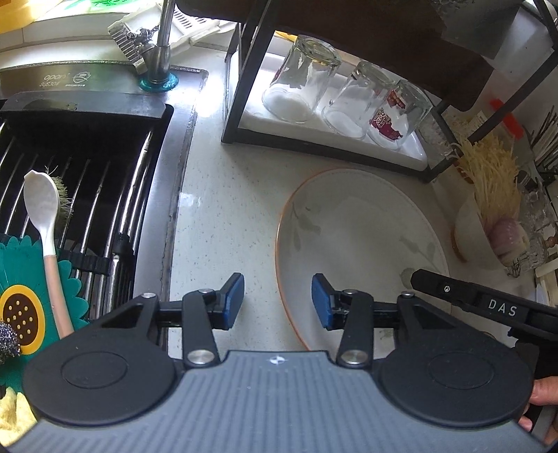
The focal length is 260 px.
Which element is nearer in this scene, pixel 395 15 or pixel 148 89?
pixel 395 15

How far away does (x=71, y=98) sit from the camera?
0.625 ft

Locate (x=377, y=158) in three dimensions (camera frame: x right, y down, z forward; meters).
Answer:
(0.114, -0.070, 0.284)

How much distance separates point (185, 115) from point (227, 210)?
11.1cm

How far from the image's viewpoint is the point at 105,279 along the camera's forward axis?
0.674 feet

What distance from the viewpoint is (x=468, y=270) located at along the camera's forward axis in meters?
0.29

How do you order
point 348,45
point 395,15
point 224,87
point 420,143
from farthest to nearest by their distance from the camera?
point 420,143 > point 224,87 > point 348,45 > point 395,15

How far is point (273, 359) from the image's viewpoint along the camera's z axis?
59 millimetres

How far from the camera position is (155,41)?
206mm

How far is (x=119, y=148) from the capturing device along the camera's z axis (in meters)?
0.23

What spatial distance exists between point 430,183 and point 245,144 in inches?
10.73

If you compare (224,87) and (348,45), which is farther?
(224,87)

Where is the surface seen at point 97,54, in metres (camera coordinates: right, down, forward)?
(-0.235, -0.213, 0.227)

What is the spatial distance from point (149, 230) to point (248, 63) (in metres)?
0.14

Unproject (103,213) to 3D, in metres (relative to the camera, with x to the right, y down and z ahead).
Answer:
(-0.186, -0.005, 0.231)

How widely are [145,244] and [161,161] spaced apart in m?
0.07

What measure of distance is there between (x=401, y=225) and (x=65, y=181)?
14.21 inches

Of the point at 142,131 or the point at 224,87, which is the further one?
the point at 224,87

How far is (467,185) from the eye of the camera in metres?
0.40

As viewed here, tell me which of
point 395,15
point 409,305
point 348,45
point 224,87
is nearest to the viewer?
point 409,305

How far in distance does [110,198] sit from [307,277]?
0.22m

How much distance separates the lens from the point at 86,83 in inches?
8.08

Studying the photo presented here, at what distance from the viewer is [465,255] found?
10.70 inches
